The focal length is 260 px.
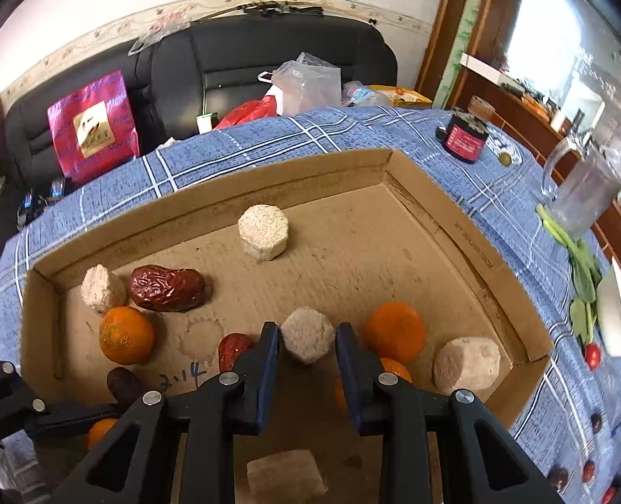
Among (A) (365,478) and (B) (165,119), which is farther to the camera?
(B) (165,119)

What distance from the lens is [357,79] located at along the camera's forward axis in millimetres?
920

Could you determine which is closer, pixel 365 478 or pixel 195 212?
pixel 365 478

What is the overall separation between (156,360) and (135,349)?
0.061 ft

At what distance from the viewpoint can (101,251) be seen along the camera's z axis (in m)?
0.128

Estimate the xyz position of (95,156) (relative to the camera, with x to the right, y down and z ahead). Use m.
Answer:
(-0.690, -0.322, 0.569)

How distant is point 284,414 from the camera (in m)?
0.108

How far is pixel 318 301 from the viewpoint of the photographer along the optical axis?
147 mm

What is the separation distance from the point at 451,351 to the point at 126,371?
172 millimetres

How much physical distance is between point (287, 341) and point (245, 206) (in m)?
0.099

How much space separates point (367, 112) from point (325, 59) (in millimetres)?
801

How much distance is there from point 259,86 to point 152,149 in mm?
458

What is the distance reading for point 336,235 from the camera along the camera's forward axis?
179 mm

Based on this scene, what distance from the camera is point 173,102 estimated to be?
0.707 meters

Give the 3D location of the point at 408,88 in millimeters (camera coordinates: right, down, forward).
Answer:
(543, -909, 1136)

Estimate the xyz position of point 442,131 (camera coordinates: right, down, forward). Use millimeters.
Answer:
(180, -166, 290)

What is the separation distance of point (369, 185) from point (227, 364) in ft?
0.591

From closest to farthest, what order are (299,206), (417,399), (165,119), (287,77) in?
(417,399) → (299,206) → (287,77) → (165,119)

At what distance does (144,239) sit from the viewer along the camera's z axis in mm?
143

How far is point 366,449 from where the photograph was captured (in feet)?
0.329

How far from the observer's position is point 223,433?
0.052m

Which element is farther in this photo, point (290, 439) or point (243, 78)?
point (243, 78)

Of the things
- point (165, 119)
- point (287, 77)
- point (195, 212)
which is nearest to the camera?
point (195, 212)
